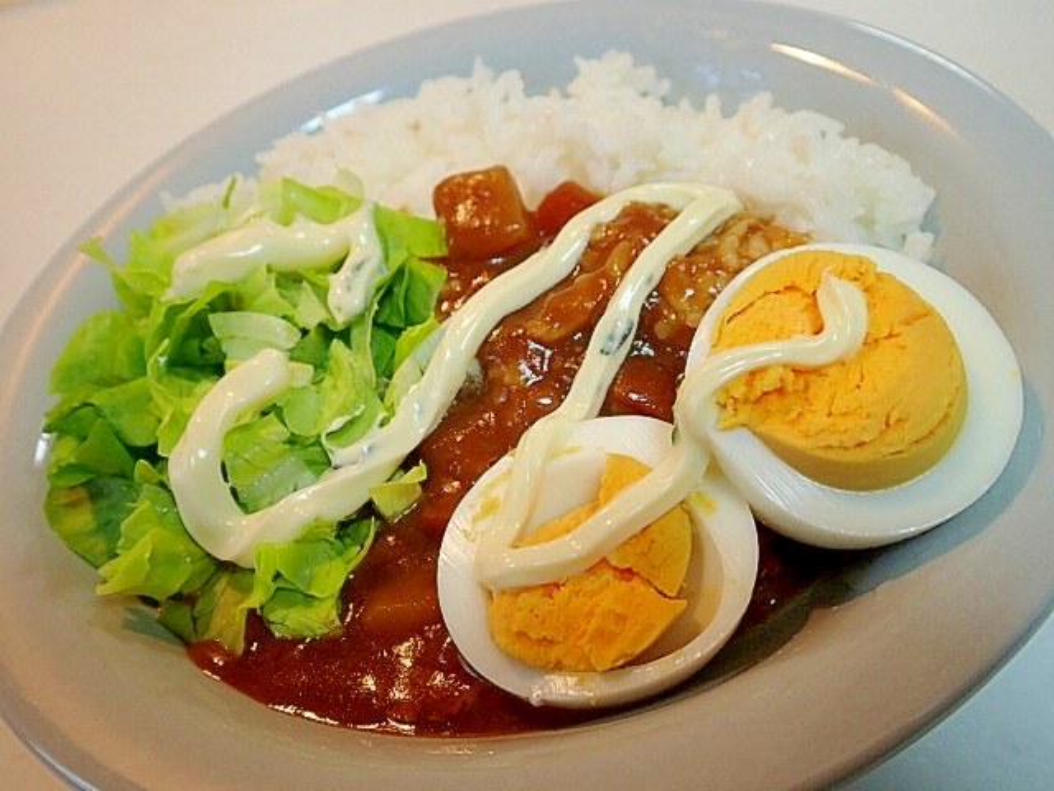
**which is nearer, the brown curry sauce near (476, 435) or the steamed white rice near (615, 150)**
the brown curry sauce

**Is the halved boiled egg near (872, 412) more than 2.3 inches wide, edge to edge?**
nope

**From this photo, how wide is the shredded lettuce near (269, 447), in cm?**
6.3 centimetres

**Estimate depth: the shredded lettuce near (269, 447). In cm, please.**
22.9 centimetres

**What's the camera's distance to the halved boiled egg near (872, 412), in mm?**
192 millimetres

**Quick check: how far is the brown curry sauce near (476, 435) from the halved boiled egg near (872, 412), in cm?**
6.8 centimetres

